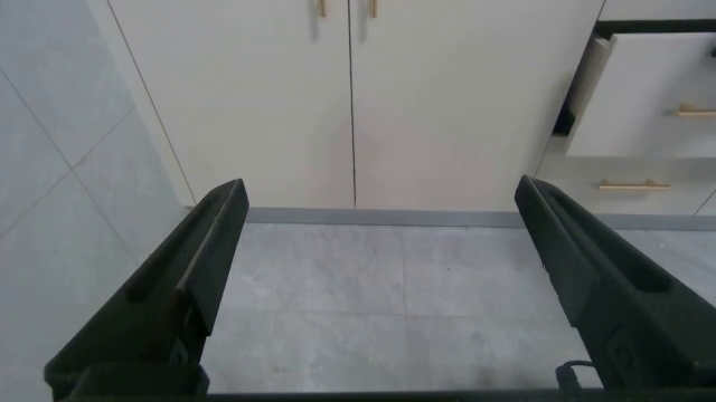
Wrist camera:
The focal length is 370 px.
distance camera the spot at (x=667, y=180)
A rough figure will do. About 84 cm.
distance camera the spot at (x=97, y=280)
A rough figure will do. About 65 cm.
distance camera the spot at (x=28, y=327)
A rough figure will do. About 52 cm.
